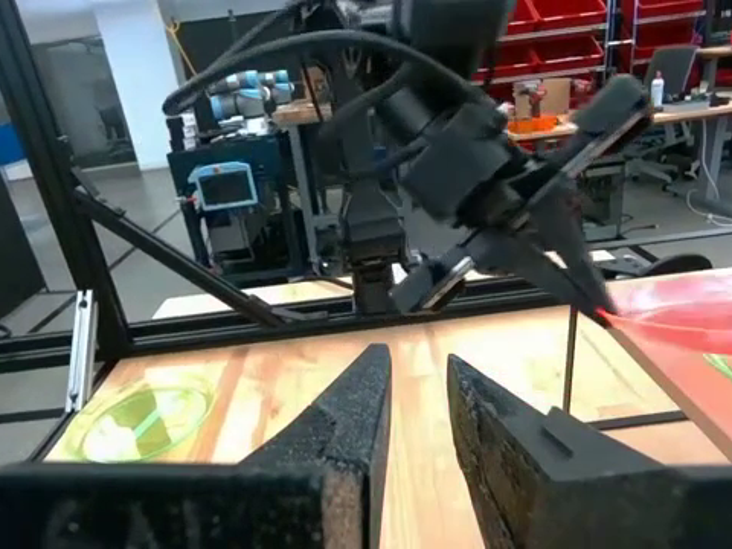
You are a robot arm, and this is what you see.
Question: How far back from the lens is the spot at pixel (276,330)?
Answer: I'd say 0.656 metres.

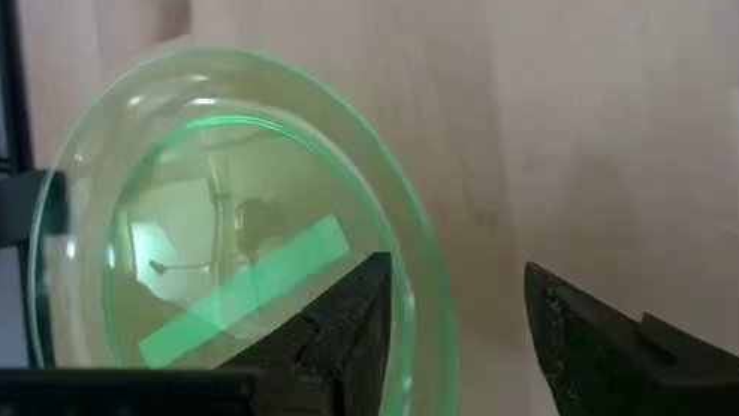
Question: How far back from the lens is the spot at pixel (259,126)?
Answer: I'd say 0.149 metres.

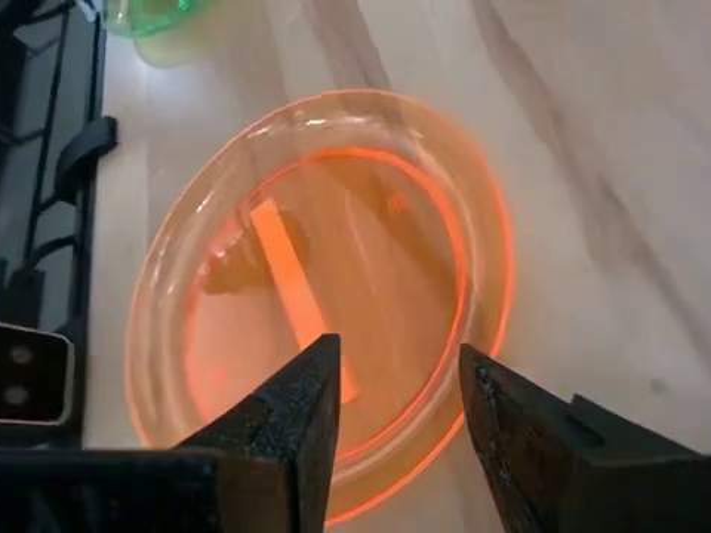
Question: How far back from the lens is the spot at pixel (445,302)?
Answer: I'd say 0.150 metres.

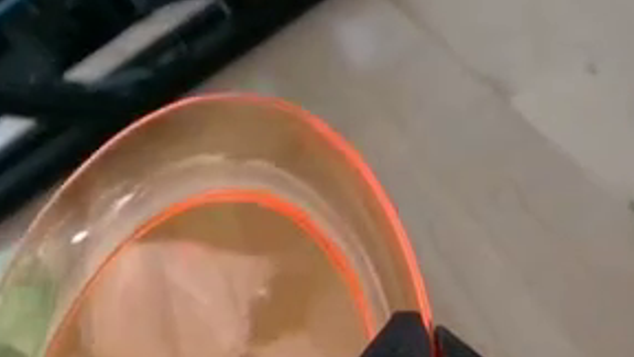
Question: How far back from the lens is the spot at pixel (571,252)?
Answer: I'd say 0.248 metres.

